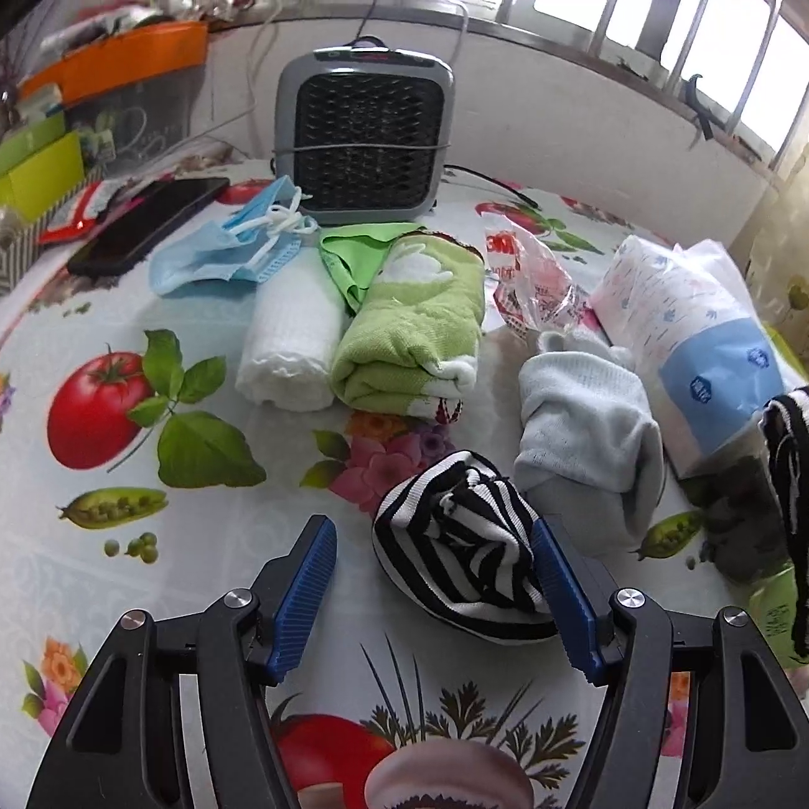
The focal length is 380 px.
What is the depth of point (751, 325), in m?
0.140
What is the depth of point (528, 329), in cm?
16.1
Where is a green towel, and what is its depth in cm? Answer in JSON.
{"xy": [406, 355], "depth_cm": 12.7}
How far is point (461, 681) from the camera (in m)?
0.102
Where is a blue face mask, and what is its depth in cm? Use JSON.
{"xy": [257, 239], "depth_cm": 14.8}
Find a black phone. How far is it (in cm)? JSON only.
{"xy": [168, 203], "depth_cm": 22.8}
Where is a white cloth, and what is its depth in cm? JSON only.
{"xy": [299, 324], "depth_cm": 14.2}
